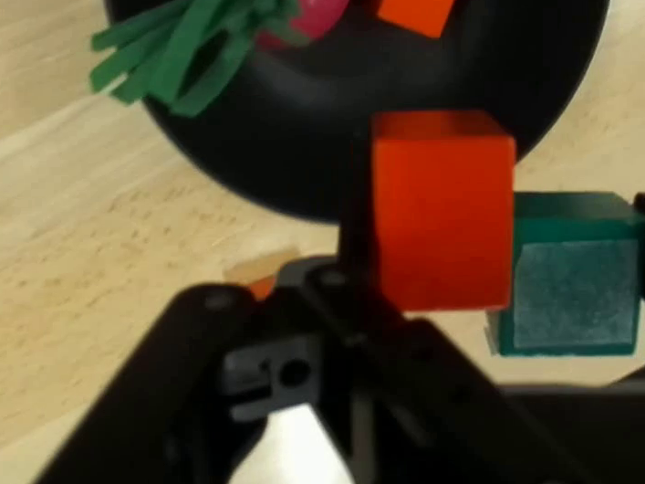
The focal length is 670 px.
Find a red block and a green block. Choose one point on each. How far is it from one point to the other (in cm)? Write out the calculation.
Red block: at (443, 152), depth ≈ 13.0 cm
Green block: at (573, 313), depth ≈ 14.9 cm
Offset in the image plane ≈ 4.6 cm
Depth offset = 14.9 - 13.0 = 1.9 cm
Distance = √(offset in the image plane² + depth offset²) = √(4.6² + 1.9²) = 5.0 cm
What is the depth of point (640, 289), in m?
0.150
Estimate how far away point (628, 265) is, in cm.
14.7
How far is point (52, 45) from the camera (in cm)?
25.8
